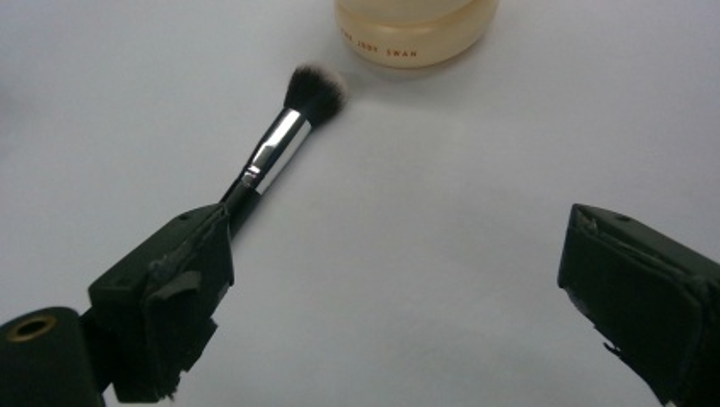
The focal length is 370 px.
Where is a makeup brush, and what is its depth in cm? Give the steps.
Position in the image: (316, 95)
Edges: (237, 231), (328, 71)
Size in pixels = √((328 − 237)² + (231 − 71)²) = 184 px
Physical size ≈ 10.6 cm
Distance = focal length × physical size ÷ size in pixels = 370 × 10.6 ÷ 184 = 21.3 cm
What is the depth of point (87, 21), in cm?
32.8
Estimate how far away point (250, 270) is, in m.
0.199
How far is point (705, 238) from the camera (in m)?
0.164
